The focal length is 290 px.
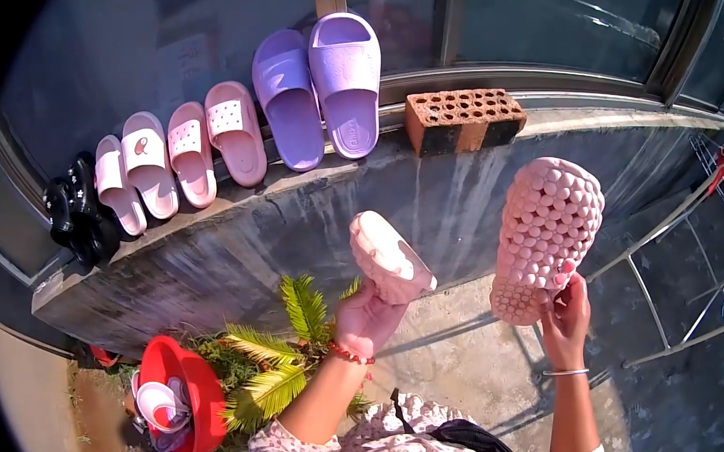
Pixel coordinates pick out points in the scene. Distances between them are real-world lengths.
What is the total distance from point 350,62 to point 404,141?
0.725ft

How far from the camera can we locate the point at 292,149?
53.1 centimetres

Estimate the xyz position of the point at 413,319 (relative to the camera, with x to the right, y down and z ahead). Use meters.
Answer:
(0.257, 0.482, 1.428)

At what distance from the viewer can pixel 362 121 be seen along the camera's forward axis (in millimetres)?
506

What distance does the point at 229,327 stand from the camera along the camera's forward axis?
35.14 inches

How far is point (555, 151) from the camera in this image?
2.126ft

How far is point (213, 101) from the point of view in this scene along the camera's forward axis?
0.466 m

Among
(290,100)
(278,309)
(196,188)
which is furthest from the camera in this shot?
(278,309)

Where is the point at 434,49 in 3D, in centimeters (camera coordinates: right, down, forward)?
(13.0, -36.1, 49.5)

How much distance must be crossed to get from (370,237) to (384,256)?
0.025 m

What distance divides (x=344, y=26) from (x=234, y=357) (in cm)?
119.7

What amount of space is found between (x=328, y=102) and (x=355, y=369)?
41.4cm

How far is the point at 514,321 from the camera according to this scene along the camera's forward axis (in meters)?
0.365

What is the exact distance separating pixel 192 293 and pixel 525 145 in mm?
1040

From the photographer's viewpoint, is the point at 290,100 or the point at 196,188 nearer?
the point at 290,100

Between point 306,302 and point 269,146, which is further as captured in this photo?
point 306,302

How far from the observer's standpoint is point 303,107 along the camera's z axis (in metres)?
0.488

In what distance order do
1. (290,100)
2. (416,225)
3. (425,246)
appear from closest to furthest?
(290,100) < (416,225) < (425,246)

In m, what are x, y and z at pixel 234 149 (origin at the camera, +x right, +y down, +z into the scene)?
(-0.256, -0.152, 0.520)

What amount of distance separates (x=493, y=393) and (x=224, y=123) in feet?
5.057

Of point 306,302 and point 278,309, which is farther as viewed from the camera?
point 278,309

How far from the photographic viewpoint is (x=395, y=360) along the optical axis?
1.333m

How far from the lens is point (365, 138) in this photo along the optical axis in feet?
1.733
